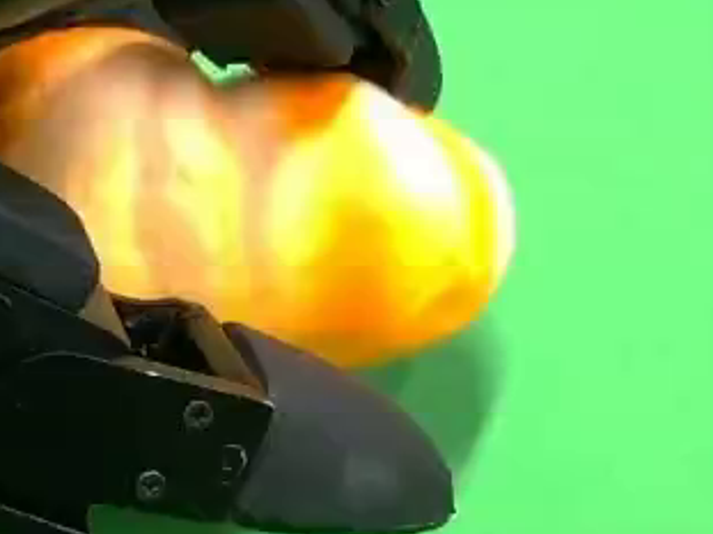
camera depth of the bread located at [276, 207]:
0.13 metres
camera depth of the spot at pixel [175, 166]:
0.12 metres
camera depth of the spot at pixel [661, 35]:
0.39 metres
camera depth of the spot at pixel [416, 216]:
0.14 metres
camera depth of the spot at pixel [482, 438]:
0.16 metres
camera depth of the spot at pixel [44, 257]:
0.09 metres
